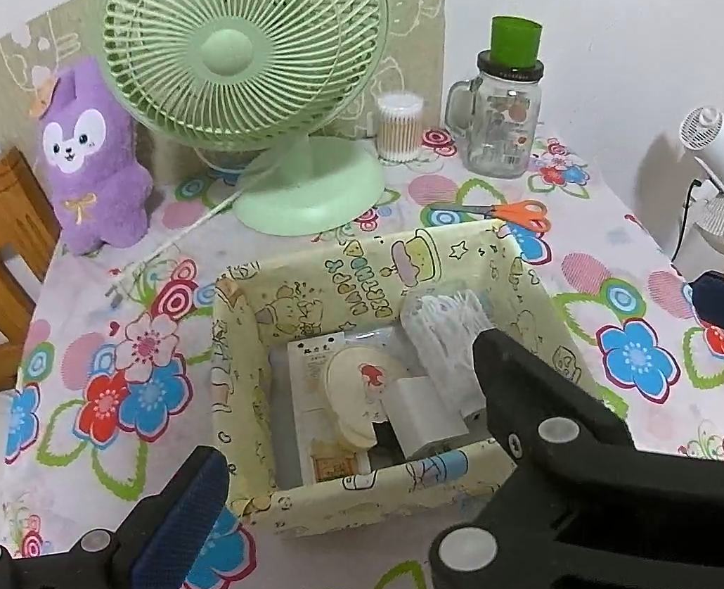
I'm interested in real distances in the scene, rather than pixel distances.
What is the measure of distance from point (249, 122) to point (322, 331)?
172 mm

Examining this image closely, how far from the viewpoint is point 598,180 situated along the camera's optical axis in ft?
1.591

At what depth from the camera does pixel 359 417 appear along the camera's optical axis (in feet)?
0.869

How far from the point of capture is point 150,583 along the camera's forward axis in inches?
2.54

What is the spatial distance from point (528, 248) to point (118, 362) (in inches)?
16.24

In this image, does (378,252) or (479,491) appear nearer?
(479,491)

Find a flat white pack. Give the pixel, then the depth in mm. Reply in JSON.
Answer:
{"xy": [317, 373], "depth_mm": 301}

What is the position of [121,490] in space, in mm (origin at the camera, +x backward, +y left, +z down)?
(-277, 193, 148)

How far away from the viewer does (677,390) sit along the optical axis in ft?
0.960

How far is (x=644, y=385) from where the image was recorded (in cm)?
30.0

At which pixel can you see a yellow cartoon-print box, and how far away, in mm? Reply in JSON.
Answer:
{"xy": [370, 489], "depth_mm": 178}

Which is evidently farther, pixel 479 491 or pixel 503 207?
pixel 503 207

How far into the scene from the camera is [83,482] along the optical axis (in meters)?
0.280

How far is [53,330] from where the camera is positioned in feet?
1.274

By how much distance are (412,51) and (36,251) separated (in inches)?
22.90

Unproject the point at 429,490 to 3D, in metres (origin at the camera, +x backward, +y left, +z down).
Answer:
(-0.196, -0.032, 0.096)

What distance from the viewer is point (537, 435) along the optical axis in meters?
0.064

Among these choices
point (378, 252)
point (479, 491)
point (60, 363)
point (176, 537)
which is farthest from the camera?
point (60, 363)

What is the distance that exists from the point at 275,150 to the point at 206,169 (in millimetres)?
117
